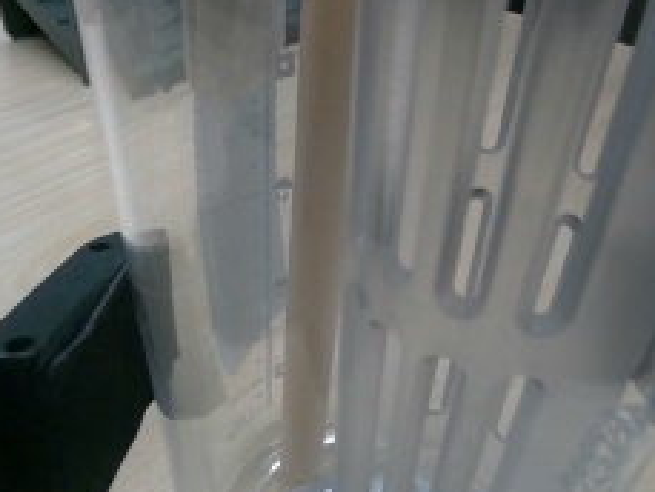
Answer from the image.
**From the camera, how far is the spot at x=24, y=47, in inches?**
Its depth is about 14.4 in.

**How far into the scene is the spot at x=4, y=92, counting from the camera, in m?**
0.316 m.

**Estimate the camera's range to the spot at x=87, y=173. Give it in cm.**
I'd estimate 25.9 cm.

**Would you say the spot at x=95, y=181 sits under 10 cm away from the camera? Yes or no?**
no

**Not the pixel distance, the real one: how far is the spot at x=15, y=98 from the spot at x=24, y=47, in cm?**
Roughly 7.6 cm.

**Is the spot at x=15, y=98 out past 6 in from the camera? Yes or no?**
yes

